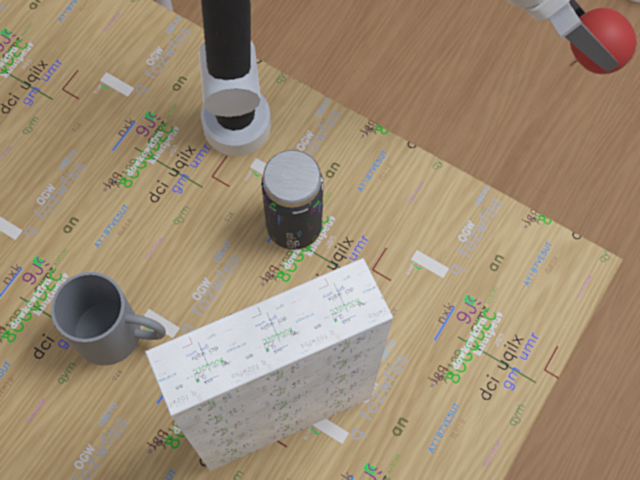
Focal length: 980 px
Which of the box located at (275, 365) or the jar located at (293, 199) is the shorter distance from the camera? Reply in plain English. Going with the box.
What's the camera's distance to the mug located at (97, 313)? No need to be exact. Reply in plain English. The camera is 1.07 meters from the mug located at (97, 313).
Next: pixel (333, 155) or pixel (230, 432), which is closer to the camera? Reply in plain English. Pixel (230, 432), it seems.
